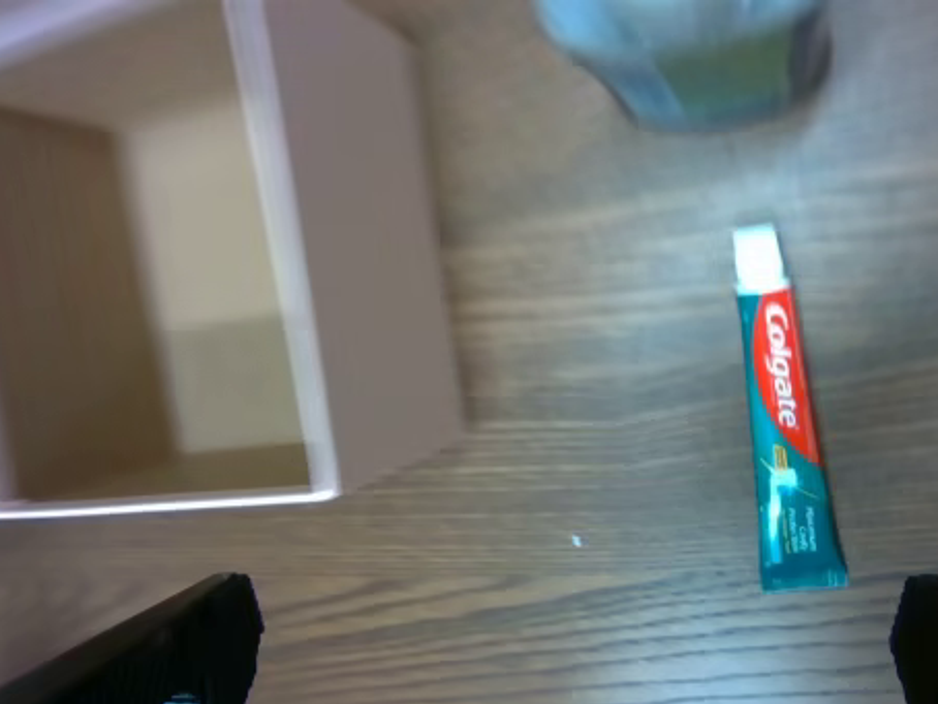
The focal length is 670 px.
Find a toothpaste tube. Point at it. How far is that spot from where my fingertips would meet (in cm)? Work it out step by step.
Where the fingertips would meet: pixel (564, 615), depth: about 9.5 cm
Toothpaste tube: pixel (804, 564), depth: about 25.8 cm
Ahead = object depth - fingertip depth = 25.8 - 9.5 = 16.3 cm
Right of the fingertips: about 9.2 cm
Down from the fingertips: about 4.1 cm
Distance = sqrt(ahead^2 + right^2 + down^2) = sqrt(16.3^2 + 9.2^2 + 4.1^2) = 19.2 cm
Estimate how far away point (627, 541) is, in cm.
30.2
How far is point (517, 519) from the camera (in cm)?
31.8
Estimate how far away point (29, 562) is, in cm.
43.3
